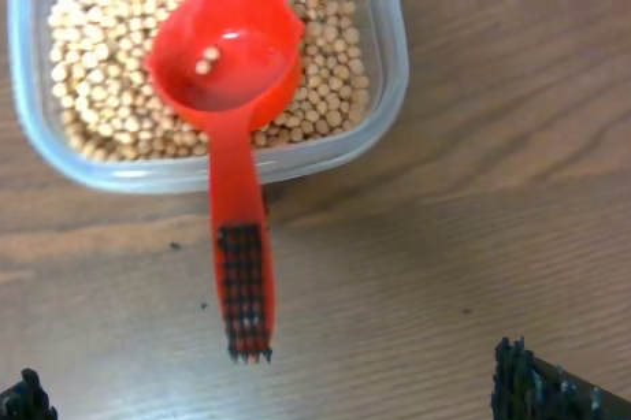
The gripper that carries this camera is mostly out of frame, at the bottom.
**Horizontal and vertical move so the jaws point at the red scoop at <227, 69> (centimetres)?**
left: 1.5, up: 5.9

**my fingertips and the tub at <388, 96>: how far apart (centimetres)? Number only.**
13.9

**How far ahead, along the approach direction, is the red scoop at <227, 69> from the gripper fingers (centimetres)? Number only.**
15.2

